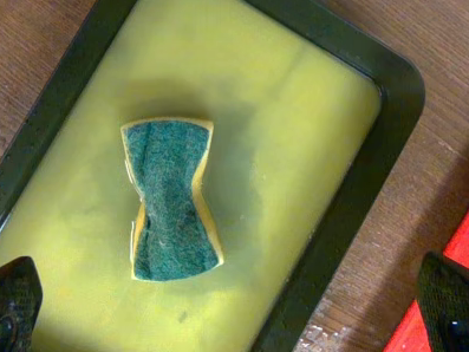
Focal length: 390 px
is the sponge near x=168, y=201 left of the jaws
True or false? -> true
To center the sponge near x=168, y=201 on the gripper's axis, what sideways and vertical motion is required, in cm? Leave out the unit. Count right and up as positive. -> [-3.4, -5.2]
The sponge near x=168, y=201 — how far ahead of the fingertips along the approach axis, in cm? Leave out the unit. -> 10.6
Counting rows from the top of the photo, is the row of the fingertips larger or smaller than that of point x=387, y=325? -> smaller
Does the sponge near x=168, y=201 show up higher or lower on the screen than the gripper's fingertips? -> higher
